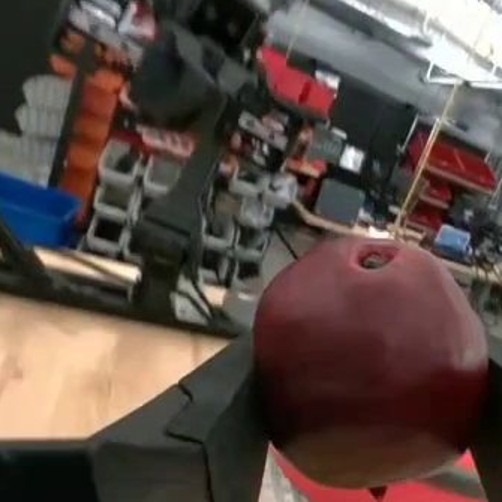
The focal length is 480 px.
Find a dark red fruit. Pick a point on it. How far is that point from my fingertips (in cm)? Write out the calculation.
Where the fingertips would meet: at (359, 341), depth ≈ 10.9 cm
Dark red fruit: at (372, 339), depth ≈ 7.6 cm
Forward = object depth - fingertip depth = 7.6 - 10.9 = -3.3 cm
Right of the fingertips ≈ -0.1 cm
Down from the fingertips ≈ -0.6 cm
Straight-line distance = √(forward² + right² + down²) = √((-3.3)² + (-0.1)² + (-0.6)²) = 3.4 cm
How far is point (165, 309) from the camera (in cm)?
65.9
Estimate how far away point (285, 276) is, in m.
0.089
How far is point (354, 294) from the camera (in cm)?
7.9
